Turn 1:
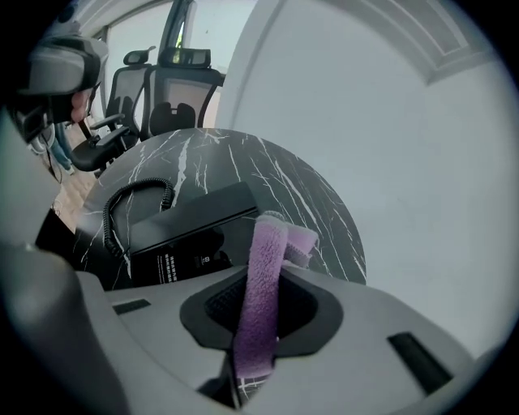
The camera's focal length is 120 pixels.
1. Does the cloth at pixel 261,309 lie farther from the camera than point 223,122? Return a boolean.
False
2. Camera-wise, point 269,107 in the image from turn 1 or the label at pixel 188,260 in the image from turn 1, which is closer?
It's the label at pixel 188,260 in the image from turn 1.
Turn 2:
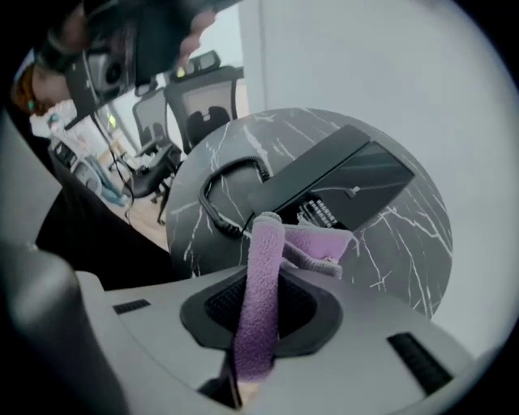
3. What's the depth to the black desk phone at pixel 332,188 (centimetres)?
It's about 13.0cm away.
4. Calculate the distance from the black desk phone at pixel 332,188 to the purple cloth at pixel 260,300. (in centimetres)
Close to 13.3cm.
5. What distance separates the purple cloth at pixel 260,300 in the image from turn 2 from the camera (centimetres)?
The purple cloth at pixel 260,300 in the image from turn 2 sits about 7.7cm away.
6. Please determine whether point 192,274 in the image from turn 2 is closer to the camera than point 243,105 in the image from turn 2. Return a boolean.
True
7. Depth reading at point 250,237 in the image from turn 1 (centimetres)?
Looks like 13.1cm.
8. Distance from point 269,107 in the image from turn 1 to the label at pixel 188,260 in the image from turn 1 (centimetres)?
The distance is about 83.0cm.
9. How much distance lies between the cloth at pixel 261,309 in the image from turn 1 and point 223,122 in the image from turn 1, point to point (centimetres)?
Just about 93.3cm.
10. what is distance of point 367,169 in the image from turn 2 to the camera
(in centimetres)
Roughly 11.7cm.
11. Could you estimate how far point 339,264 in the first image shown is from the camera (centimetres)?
Close to 27.0cm.
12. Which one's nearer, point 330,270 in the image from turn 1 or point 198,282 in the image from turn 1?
Point 198,282 in the image from turn 1 is nearer the lens.
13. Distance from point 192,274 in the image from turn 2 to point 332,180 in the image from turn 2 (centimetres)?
About 22.4cm, straight-line.
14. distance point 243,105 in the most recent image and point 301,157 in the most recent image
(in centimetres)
Estimated: 86.2cm.
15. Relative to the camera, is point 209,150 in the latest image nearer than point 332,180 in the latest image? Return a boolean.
False
